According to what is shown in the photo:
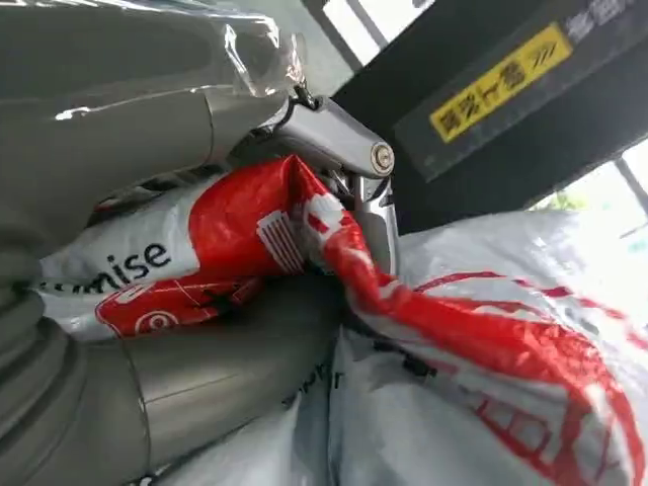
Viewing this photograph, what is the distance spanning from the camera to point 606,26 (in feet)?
0.793

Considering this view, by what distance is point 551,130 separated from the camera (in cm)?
27.1

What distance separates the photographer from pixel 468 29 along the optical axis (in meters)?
0.275

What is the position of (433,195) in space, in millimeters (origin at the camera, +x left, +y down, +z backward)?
(-83, -35, -321)

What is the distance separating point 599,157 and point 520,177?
1.95 inches

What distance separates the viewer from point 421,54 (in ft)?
0.959

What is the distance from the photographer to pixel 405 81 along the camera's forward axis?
11.92 inches

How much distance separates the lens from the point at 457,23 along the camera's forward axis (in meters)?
0.277

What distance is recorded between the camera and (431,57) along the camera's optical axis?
0.290 metres

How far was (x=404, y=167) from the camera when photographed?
0.324m

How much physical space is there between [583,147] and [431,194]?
0.106 meters

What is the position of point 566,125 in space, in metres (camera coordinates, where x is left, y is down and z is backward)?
(-0.156, -0.076, -0.266)

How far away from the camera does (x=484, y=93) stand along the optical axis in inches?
11.09

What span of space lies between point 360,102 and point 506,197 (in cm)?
12.7

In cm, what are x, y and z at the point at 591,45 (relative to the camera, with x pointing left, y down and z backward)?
(-16.2, -12.0, -24.8)

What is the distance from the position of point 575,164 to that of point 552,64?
0.065 metres
